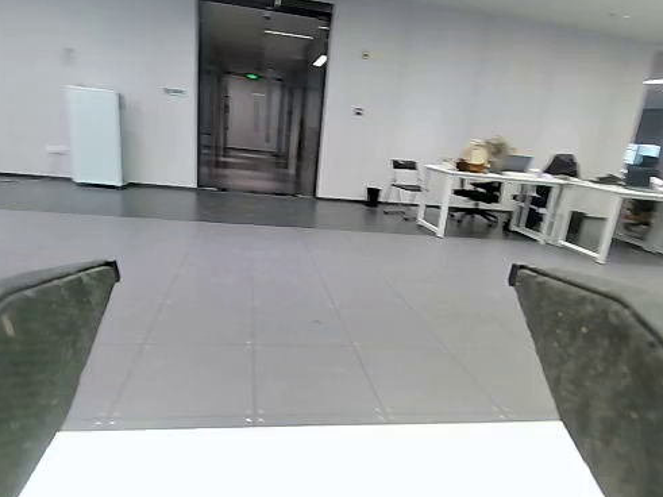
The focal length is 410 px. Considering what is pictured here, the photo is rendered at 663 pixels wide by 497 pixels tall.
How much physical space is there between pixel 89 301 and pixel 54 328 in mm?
12

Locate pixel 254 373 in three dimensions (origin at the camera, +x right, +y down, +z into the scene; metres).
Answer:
(-0.279, 0.451, 1.473)

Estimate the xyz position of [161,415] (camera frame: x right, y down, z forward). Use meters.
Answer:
(-0.512, 0.502, 1.220)

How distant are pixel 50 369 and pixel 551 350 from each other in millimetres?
103

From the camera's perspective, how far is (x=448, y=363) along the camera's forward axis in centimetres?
169.2

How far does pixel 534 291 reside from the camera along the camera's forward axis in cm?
9.6

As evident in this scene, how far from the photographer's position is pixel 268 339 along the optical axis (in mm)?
1725

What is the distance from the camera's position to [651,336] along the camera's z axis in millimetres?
66

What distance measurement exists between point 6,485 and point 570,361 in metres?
0.118

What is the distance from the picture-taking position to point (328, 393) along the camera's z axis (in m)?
1.412

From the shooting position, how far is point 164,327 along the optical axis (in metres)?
1.739

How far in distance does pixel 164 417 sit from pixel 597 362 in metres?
1.348

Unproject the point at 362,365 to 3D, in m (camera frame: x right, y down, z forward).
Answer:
(0.120, 0.457, 1.611)

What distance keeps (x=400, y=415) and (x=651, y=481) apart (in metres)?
1.371

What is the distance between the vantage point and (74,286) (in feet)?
0.280

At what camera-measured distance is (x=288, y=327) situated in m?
1.855

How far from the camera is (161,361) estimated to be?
1.488 meters
